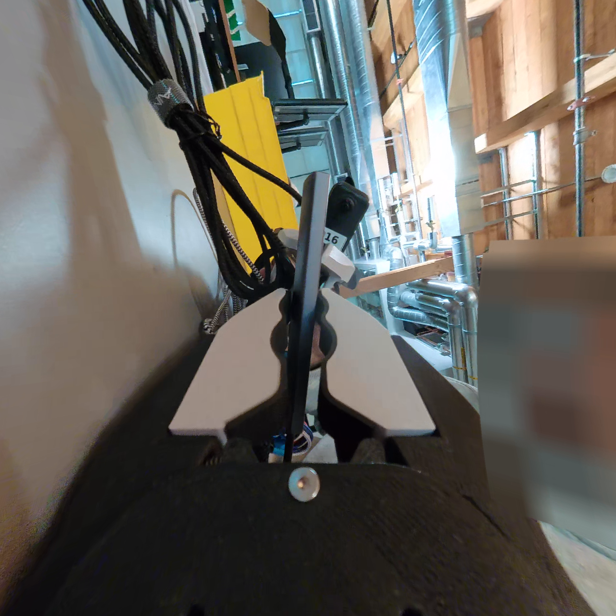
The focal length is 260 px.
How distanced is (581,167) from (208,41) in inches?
124.72

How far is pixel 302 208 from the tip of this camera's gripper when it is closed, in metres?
0.04

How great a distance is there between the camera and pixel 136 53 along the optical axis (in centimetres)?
11.8

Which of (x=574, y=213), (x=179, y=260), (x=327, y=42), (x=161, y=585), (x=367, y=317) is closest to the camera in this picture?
(x=161, y=585)

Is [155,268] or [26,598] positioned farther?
[155,268]

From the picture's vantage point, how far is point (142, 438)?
2.43 inches

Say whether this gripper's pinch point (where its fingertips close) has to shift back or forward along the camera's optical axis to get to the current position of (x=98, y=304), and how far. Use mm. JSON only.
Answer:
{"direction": "back", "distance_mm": 62}

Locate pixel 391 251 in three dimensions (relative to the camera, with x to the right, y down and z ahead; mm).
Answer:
(1376, -941, 4271)

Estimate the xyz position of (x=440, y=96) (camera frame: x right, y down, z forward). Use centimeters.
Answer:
(122.7, -195.6, 238.5)

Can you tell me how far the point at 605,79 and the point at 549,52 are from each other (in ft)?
3.10

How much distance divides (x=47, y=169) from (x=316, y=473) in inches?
4.32

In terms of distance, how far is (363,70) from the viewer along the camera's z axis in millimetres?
4185

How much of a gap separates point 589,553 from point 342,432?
34.6cm

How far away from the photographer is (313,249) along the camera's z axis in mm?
116

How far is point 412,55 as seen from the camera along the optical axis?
3785 millimetres

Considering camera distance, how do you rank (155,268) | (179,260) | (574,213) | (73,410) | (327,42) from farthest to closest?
(327,42), (574,213), (179,260), (155,268), (73,410)

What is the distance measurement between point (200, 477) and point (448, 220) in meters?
3.19

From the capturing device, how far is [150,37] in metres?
0.12

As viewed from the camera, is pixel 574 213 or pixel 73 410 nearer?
pixel 73 410

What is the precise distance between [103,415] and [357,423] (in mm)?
71

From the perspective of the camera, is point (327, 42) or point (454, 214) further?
point (327, 42)

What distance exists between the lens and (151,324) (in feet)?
0.36

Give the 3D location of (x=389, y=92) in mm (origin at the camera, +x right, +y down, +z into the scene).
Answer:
(1427, -3760, 4517)

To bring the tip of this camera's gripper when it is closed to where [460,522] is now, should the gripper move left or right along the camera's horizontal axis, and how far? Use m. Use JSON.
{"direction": "right", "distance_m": 0.028}

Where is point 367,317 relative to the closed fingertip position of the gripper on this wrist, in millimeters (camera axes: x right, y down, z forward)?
(25, 14, -42)

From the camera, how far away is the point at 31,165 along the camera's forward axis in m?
0.07

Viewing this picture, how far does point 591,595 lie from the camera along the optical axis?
0.670 feet
